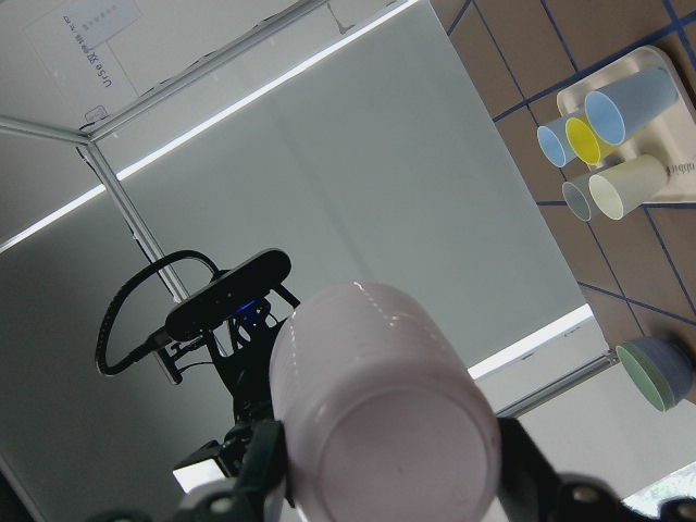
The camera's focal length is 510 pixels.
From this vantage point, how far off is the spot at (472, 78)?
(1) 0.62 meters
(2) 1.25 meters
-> 2
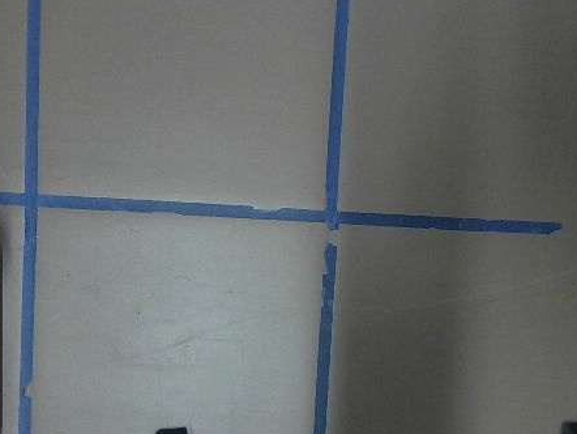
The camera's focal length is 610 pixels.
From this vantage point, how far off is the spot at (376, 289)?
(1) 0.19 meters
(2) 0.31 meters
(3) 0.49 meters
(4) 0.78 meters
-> 3
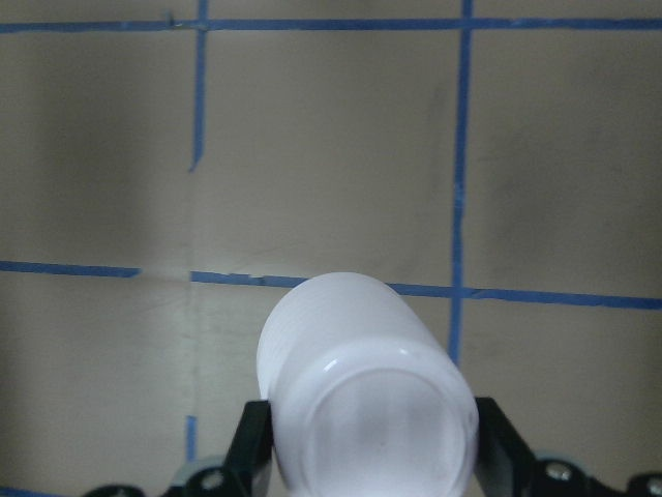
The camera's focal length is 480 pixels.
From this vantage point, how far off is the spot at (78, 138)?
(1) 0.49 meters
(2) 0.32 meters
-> 1
